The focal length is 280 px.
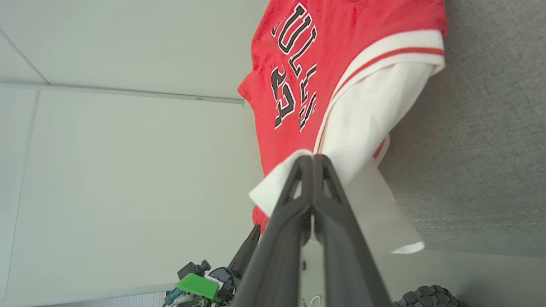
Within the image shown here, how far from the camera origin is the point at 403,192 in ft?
0.609

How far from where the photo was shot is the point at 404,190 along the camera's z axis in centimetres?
18.4

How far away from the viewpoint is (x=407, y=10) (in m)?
0.124

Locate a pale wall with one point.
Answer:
[84,23]

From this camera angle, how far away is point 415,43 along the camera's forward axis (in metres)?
0.110

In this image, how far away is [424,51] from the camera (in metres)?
0.108
